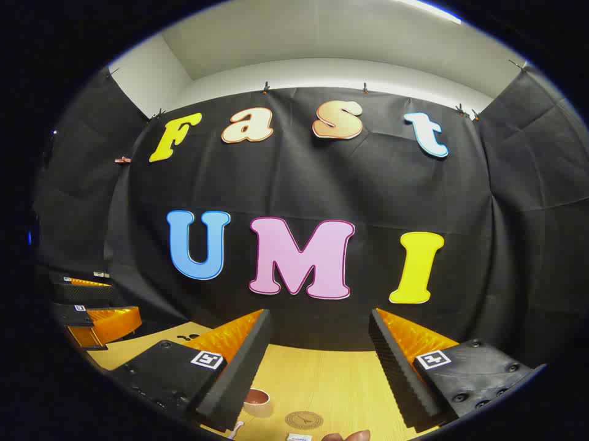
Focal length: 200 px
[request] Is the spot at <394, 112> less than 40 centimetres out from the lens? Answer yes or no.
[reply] No
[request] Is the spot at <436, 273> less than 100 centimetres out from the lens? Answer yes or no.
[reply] Yes
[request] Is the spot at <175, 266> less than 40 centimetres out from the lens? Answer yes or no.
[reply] No
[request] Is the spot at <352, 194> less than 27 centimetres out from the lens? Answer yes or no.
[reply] No
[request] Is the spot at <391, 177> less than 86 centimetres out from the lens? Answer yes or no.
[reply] Yes
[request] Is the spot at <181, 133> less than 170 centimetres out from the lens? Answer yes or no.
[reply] Yes
